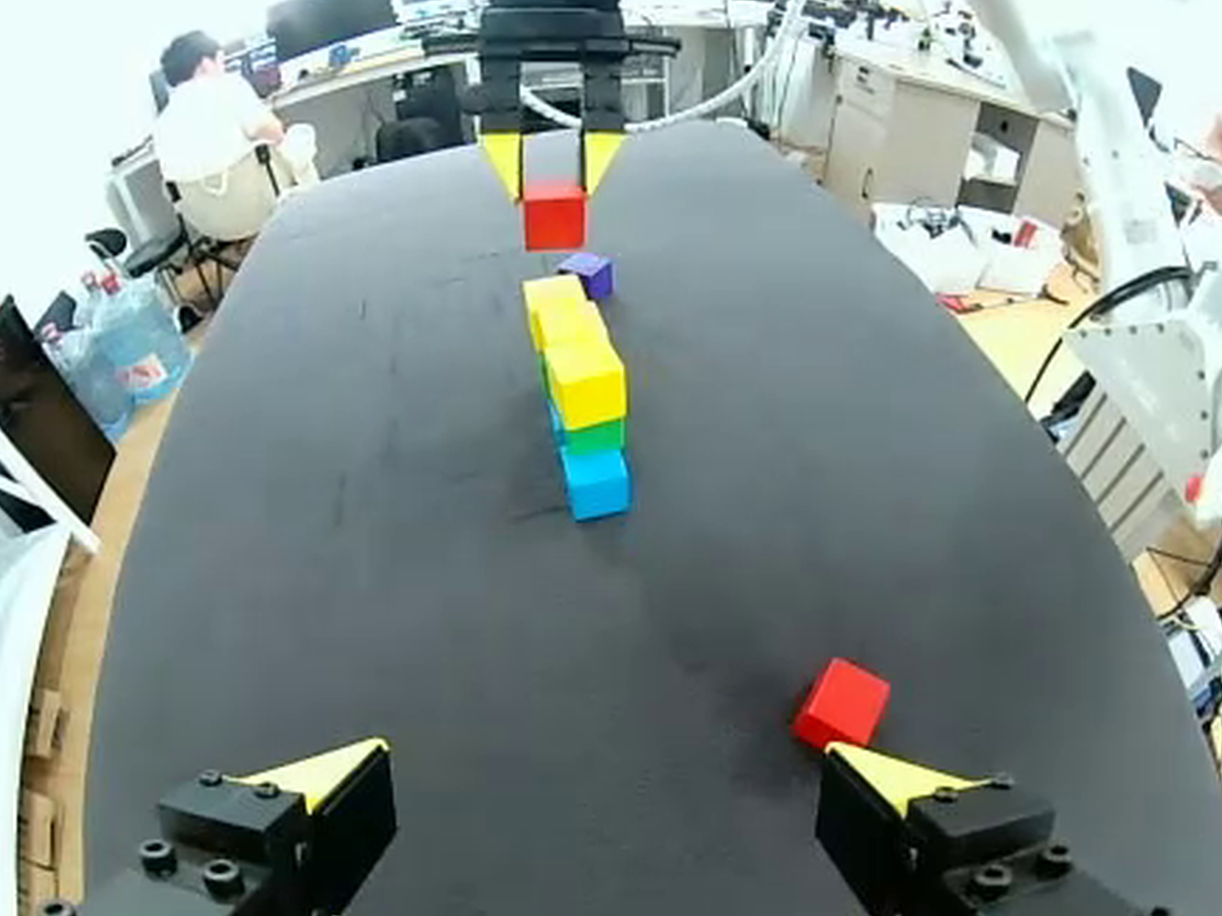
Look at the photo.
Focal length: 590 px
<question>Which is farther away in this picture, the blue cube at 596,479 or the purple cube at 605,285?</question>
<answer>Probably the purple cube.</answer>
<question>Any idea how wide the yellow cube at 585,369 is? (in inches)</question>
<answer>Maybe 1.3 inches.</answer>
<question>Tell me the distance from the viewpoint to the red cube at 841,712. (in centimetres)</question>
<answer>Somewhere near 22.7 centimetres.</answer>
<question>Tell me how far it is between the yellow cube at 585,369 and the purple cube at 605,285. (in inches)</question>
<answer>They're about 8.3 inches apart.</answer>
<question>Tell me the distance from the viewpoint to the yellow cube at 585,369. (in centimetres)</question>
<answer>Around 26.0 centimetres.</answer>
